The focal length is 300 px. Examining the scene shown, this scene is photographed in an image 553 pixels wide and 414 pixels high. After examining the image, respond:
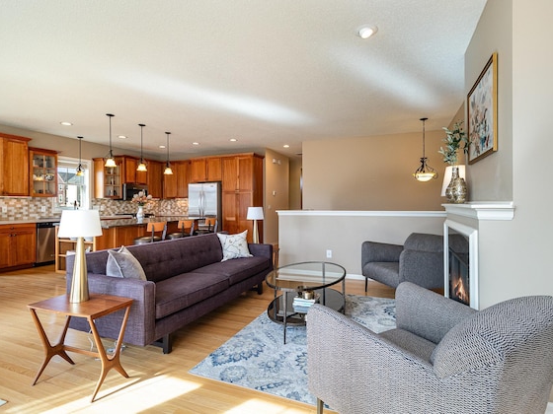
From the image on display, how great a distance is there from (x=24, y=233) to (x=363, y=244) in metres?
5.94

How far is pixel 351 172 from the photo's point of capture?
6522 mm

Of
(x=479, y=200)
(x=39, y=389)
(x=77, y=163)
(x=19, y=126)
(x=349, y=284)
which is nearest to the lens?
(x=39, y=389)

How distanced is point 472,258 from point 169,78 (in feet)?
10.8

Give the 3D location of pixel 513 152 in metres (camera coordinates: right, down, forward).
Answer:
(1.31, -0.30, 1.66)

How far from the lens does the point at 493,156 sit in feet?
6.57

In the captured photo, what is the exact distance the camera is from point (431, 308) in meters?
1.61

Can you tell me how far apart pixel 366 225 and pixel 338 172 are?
211cm

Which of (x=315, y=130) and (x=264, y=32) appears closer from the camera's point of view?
(x=264, y=32)

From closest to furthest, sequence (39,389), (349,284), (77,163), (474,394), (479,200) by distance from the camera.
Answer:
(474,394) < (39,389) < (479,200) < (349,284) < (77,163)

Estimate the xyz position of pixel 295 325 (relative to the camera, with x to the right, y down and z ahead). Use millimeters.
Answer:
(166, 1025, 2579)

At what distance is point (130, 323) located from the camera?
2185 mm

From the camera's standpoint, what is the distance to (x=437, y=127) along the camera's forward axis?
18.6ft

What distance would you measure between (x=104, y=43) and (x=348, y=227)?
13.0ft

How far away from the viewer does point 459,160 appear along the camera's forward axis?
4.93 metres

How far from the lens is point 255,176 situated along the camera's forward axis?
7.22 meters

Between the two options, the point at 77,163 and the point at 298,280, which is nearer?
the point at 298,280

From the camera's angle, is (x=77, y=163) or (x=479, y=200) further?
(x=77, y=163)

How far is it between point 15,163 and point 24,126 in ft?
2.32

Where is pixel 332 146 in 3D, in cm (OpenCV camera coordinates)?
(124, -136, 668)

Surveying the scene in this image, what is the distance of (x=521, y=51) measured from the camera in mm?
1655

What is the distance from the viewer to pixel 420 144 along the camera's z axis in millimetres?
6003

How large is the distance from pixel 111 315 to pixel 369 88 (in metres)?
3.62
